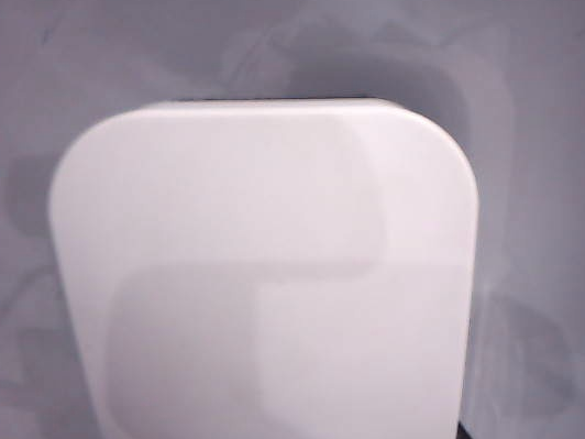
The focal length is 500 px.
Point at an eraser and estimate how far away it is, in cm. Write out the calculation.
Pixel: (269, 304)
Edge pixels: (67, 305), (470, 305)
Span in pixels = 470 - 67 = 403 px
Real span ~ 6.0 cm
Distance from the camera = focal length * real span / span in pixels = 500 * 6.0 / 403 = 7.4 cm
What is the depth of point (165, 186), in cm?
6.9
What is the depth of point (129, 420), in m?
0.08
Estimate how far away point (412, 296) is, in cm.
7.8
